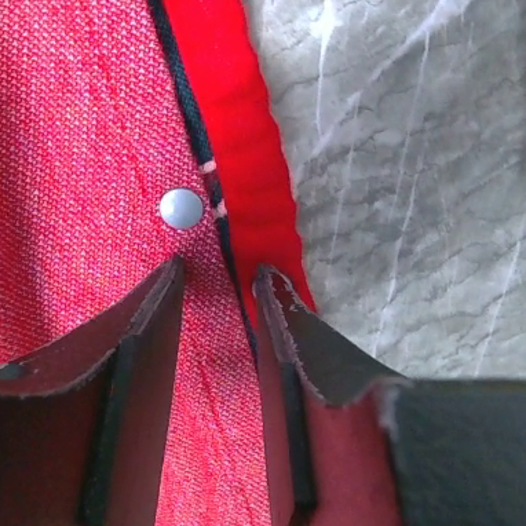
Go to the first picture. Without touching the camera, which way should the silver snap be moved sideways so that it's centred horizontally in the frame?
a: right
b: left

a

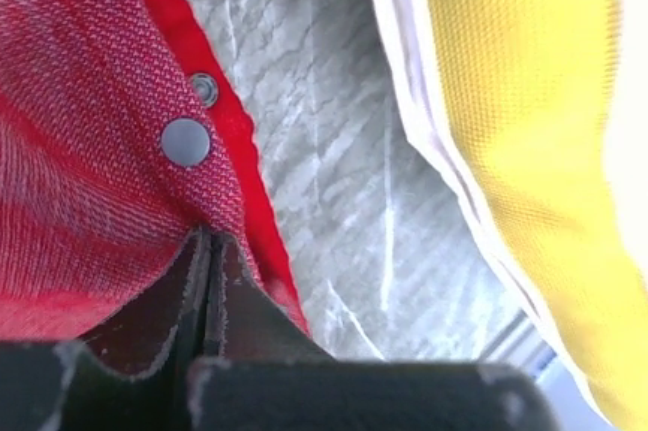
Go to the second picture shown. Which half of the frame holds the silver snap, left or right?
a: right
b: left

b

